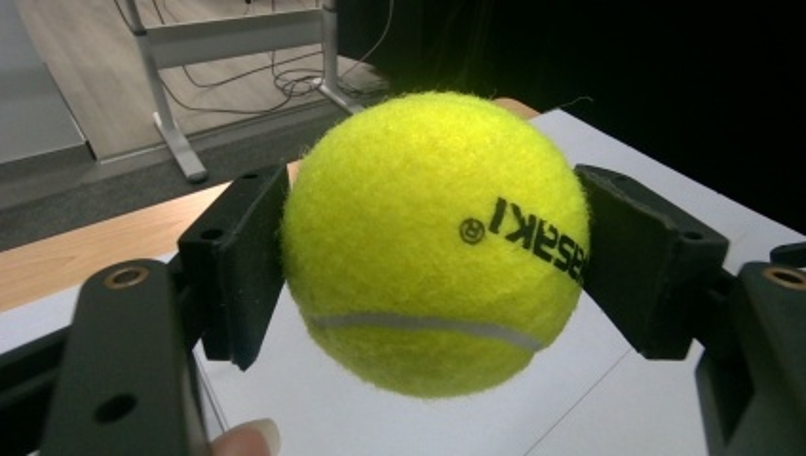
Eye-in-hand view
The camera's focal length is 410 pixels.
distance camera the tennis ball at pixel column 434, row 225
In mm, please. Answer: about 78 mm
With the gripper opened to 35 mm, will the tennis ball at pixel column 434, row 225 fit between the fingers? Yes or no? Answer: no
